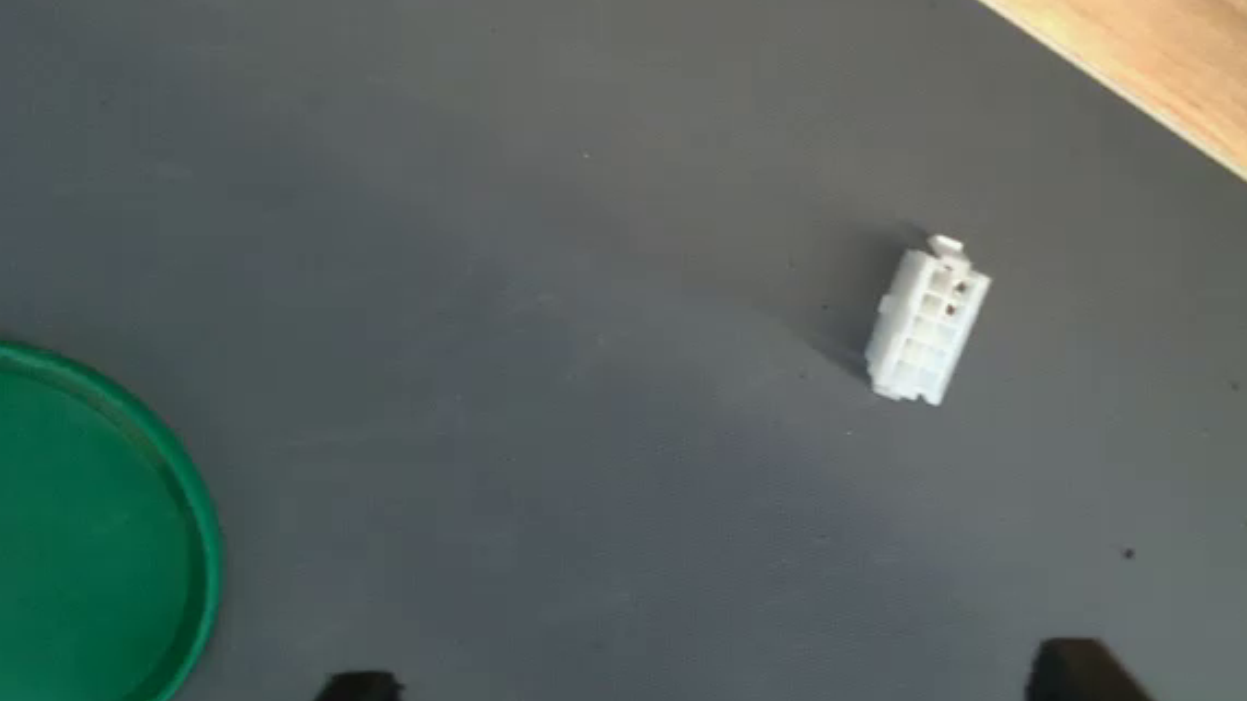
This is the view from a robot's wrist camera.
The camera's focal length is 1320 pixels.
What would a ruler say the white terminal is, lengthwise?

3.2 cm

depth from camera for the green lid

26.5 cm

